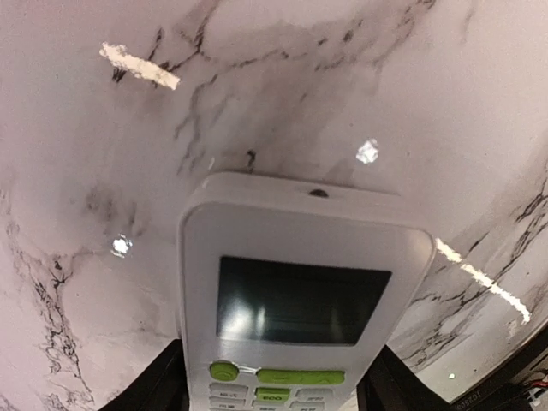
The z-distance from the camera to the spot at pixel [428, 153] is 64 mm.
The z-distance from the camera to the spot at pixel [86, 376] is 112 mm.
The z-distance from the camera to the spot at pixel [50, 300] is 88 mm.
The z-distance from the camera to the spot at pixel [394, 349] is 97 mm.
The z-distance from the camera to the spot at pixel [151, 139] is 63 mm.
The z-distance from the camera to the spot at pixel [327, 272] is 59 mm.
